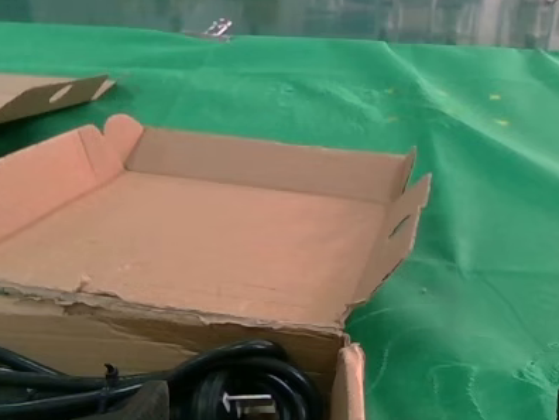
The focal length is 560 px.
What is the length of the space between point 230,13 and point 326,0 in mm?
562

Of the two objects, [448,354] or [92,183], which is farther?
[92,183]

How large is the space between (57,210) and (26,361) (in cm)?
13.7

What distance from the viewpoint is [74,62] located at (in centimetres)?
69.0

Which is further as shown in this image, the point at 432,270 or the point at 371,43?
the point at 371,43

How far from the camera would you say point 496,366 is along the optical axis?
29.3cm

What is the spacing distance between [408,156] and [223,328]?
8.63 inches

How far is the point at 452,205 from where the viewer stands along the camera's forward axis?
0.413 meters

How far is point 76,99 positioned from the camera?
22.03 inches

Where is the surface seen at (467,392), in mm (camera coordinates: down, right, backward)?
(94, 97, -282)

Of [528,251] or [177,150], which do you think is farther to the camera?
[177,150]

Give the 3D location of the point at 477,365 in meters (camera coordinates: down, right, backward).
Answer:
(0.084, 0.107, -0.295)

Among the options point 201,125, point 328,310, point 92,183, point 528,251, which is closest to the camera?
point 328,310

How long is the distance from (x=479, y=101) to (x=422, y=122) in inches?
3.25

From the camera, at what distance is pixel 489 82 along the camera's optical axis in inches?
23.17

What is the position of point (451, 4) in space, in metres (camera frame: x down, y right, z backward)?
(-1.161, 0.969, -2.976)

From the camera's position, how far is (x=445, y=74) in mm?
613

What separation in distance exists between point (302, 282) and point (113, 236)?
132 millimetres

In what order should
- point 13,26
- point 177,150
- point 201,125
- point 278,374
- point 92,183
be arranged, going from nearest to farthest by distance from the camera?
point 278,374, point 92,183, point 177,150, point 201,125, point 13,26

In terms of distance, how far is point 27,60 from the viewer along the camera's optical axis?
70.5 centimetres

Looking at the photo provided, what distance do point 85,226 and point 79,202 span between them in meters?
0.043

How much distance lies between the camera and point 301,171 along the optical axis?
0.446m

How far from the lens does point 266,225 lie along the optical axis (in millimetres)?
389
